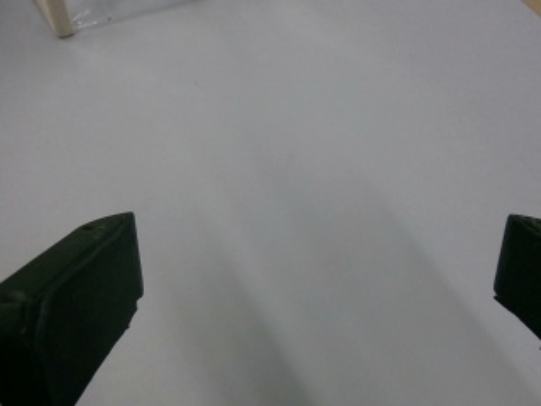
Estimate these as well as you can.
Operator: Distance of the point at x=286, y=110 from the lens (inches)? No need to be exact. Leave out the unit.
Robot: 9
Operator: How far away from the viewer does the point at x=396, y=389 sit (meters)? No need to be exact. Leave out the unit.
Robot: 0.17
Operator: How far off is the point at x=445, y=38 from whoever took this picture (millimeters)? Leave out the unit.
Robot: 282
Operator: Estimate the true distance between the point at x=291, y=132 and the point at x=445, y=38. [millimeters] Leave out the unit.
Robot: 162
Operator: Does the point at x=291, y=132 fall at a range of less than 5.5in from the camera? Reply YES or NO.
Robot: NO
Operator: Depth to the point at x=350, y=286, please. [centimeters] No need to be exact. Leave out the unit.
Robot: 19
